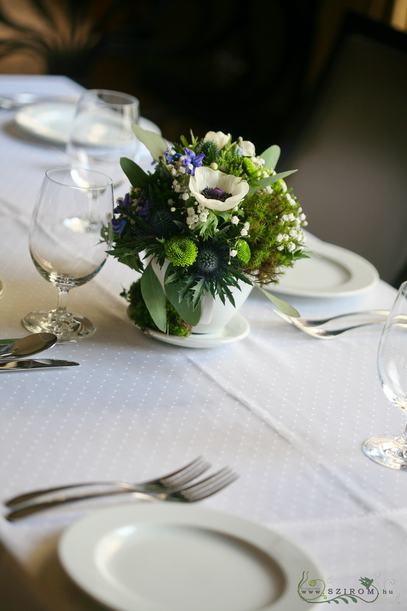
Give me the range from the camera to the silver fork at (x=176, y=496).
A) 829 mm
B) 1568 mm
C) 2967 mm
A
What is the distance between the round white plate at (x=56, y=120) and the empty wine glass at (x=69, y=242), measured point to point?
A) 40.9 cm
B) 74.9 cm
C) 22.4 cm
B
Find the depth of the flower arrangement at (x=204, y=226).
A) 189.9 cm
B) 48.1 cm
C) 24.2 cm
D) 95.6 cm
D
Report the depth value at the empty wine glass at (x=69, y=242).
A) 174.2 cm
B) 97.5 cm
B
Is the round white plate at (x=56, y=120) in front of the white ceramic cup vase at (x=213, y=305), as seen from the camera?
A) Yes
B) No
B
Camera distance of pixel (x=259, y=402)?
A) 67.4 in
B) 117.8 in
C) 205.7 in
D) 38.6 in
D
